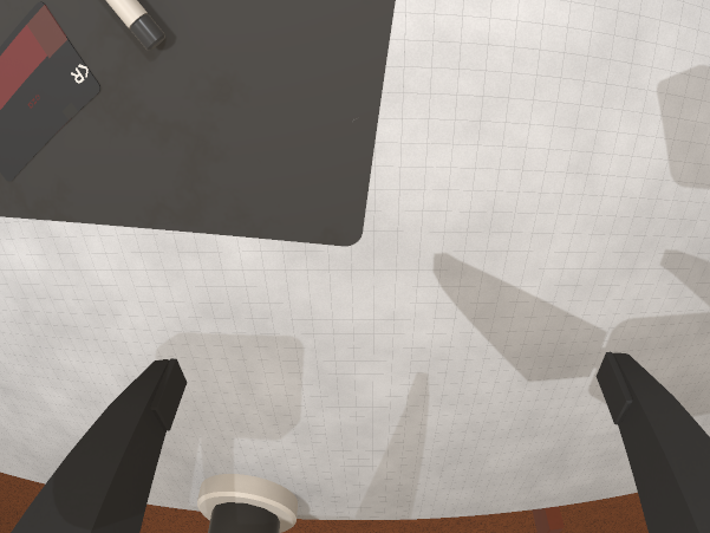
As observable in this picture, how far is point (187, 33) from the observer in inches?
6.65

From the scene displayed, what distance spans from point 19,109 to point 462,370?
0.286 m

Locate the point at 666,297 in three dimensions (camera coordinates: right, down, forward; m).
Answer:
(0.189, 0.019, 0.244)

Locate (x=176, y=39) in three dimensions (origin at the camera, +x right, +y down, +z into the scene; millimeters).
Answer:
(-74, -92, 170)

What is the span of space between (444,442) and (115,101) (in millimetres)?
302

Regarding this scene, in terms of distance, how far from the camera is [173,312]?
257mm

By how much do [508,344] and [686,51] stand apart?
0.187m

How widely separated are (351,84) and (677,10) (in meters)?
0.149

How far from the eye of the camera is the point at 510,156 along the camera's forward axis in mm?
198

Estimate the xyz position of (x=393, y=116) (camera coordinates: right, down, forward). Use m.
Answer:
(0.016, -0.062, 0.190)

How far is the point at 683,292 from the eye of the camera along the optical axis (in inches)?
9.51

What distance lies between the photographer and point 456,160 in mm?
200

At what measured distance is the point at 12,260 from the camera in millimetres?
238

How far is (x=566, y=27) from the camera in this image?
0.533 feet

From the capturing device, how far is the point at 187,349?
0.899 feet

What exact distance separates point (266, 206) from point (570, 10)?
0.159 metres

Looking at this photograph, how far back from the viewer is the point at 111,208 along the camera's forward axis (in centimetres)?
21.7
